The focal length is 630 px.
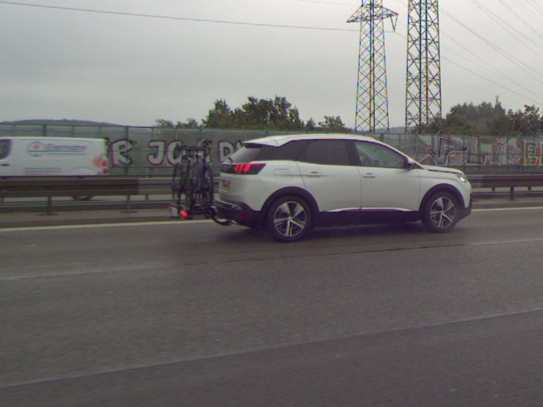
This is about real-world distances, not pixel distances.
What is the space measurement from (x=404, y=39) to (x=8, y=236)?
58224 millimetres

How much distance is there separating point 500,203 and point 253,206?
7.76 meters

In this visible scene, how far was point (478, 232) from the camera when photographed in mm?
10159

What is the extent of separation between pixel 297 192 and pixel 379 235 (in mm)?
1494

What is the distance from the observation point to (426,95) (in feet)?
213

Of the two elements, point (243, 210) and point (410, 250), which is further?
point (243, 210)

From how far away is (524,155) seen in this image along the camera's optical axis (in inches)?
1555

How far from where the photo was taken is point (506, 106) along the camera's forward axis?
1882 inches

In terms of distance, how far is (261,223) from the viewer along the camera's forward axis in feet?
31.0

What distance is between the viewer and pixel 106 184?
348 inches

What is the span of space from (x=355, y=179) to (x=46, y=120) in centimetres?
2465

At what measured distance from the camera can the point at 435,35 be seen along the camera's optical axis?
6340 cm

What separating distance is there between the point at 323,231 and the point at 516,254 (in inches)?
119

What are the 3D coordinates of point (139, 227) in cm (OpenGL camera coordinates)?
(-169, -28, -903)

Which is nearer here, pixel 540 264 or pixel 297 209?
pixel 540 264

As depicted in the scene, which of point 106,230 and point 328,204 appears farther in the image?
point 328,204

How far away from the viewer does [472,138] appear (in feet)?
125

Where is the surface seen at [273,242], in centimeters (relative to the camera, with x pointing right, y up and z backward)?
(6, -55, -948)

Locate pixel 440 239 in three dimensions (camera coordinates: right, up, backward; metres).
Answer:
(2.56, -0.56, -9.41)

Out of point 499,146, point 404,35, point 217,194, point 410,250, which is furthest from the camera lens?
point 404,35

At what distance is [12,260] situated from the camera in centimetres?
862

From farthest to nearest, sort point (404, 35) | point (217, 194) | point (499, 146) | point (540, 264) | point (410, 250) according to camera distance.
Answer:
point (404, 35)
point (499, 146)
point (217, 194)
point (410, 250)
point (540, 264)

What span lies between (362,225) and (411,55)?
55300mm
